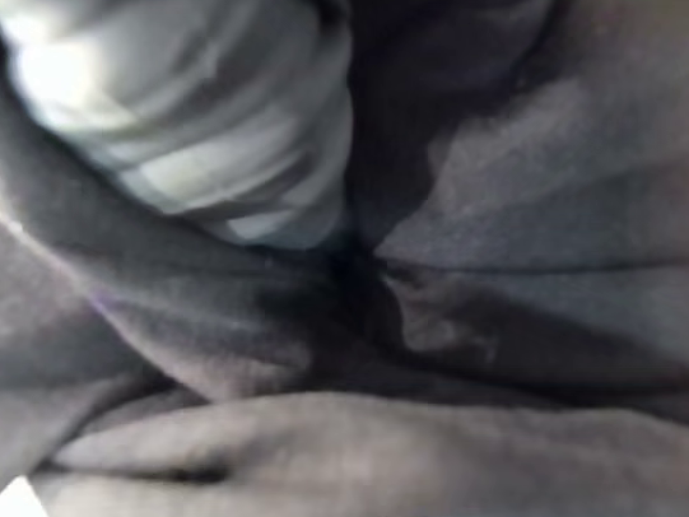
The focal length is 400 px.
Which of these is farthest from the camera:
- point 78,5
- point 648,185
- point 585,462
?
point 648,185

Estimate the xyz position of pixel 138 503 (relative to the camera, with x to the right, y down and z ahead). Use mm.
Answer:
(-39, 46, 72)

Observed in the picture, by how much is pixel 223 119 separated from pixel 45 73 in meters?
0.02

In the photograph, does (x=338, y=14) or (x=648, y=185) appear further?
(x=648, y=185)

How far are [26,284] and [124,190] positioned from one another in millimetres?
27

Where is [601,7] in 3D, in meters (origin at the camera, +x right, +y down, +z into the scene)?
(0.050, -0.049, 0.084)

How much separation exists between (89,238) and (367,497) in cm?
6.3

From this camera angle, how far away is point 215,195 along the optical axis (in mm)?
62

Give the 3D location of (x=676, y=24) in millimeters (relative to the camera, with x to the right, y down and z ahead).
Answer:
(65, -46, 84)

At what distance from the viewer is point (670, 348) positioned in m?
0.08

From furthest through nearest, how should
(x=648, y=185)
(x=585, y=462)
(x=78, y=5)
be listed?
(x=648, y=185), (x=585, y=462), (x=78, y=5)

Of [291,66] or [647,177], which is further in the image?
[647,177]

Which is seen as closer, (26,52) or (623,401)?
(26,52)

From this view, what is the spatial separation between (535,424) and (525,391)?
0.01 m

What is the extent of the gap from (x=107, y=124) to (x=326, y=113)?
0.099 ft

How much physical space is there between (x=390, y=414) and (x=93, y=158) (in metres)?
0.06

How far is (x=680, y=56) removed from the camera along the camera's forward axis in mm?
83

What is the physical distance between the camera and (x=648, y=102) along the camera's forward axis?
0.08m

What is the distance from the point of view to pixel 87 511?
0.07 metres

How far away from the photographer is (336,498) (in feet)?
0.24

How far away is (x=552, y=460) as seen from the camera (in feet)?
0.20

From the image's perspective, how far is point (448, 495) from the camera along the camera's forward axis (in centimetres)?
6.0

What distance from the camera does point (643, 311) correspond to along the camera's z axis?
0.259 feet
